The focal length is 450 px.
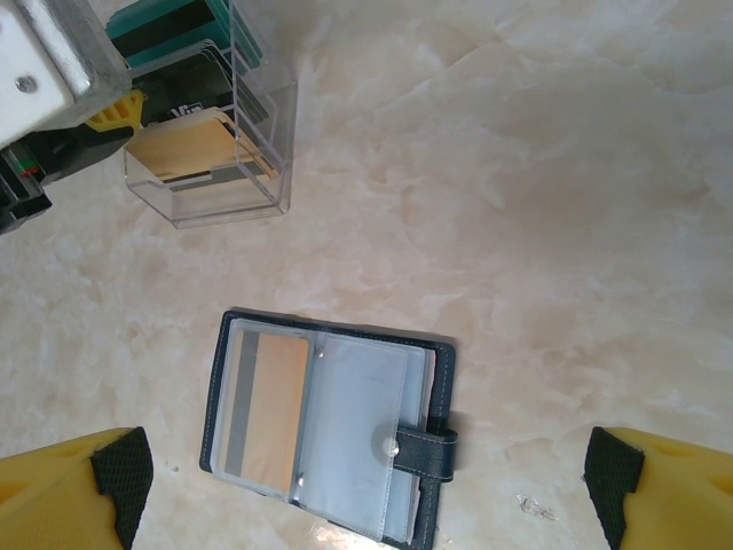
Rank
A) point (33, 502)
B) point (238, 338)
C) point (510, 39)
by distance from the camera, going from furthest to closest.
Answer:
point (238, 338) → point (510, 39) → point (33, 502)

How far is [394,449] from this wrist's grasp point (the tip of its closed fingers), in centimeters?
13.8

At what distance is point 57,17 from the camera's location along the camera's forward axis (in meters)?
0.154

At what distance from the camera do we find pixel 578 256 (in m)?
0.209

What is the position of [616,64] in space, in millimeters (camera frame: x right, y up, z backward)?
(120, 103, -214)

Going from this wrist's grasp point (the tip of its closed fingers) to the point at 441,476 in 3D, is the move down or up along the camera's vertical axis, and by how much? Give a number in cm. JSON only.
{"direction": "down", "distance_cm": 5.6}

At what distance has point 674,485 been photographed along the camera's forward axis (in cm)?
6.8

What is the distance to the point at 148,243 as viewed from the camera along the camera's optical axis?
354 mm

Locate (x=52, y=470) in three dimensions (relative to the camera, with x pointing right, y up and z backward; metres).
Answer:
(-0.051, -0.031, -0.072)

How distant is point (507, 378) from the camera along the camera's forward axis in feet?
0.707

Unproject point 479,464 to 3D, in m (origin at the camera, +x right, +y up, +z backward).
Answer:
(0.054, -0.089, -0.215)

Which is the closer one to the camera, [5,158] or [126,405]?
[5,158]

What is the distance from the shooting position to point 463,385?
0.224 m

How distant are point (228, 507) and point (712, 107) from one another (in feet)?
1.090

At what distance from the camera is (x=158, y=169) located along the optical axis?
0.300 m

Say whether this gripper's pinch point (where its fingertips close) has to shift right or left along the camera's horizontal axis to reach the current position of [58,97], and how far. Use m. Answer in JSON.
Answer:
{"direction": "left", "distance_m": 0.110}

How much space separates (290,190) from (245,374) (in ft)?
0.394

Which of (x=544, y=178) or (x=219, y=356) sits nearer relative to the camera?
(x=544, y=178)

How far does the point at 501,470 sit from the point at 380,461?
5.8cm

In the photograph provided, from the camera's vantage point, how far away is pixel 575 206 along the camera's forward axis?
0.213 m

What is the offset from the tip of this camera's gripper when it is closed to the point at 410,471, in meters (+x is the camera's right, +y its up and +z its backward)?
(0.020, -0.056, -0.122)

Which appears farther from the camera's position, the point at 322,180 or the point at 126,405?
the point at 126,405

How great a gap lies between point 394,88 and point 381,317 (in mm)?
138

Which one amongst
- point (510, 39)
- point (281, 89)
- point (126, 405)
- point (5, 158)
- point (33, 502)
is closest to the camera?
point (33, 502)

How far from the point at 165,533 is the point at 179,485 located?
0.034m

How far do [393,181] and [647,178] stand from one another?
12.7cm

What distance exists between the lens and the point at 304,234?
285mm
